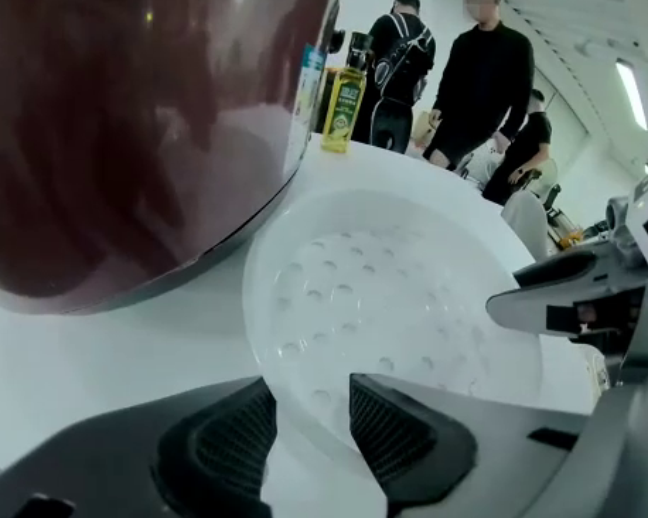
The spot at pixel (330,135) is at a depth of 36 centimetres.
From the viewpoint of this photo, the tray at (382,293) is 14 centimetres away.
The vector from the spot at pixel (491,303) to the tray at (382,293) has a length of 9 centimetres.
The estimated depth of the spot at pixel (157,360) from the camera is 11 centimetres.
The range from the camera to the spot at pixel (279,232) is 12 centimetres.
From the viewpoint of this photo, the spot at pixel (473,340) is 13 centimetres away.
